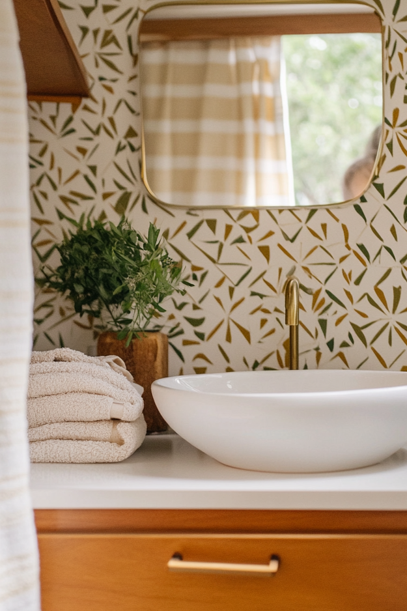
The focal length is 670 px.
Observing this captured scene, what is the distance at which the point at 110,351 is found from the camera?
1.37m

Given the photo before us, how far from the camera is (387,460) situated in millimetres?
1131

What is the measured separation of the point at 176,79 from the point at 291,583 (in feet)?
3.50

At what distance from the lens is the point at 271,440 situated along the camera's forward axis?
0.96 metres

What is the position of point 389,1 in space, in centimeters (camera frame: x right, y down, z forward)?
(42, -68, 145)

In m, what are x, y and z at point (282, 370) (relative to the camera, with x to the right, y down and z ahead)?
(0.16, 0.13, 1.36)

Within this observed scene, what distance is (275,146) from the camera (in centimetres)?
147

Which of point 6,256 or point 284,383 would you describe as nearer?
point 6,256

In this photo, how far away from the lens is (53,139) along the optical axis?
5.07ft

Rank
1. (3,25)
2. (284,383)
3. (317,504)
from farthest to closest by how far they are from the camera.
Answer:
(284,383)
(317,504)
(3,25)

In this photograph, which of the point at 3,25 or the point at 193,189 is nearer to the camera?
the point at 3,25

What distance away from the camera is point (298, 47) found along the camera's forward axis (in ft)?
4.78

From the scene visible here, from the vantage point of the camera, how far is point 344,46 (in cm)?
145

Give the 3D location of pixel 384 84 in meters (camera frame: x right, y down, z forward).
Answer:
(0.41, -0.49, 1.45)

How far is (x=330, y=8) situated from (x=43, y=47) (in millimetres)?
650

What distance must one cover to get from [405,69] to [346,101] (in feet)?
0.50

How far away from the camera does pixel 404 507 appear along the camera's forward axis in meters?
0.93

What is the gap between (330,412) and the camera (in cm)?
93

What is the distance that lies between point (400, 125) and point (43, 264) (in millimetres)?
867

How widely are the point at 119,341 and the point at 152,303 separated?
4.1 inches

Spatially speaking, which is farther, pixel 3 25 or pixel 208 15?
pixel 208 15

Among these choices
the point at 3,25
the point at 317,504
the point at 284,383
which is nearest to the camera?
the point at 3,25

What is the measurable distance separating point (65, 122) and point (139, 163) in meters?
0.20
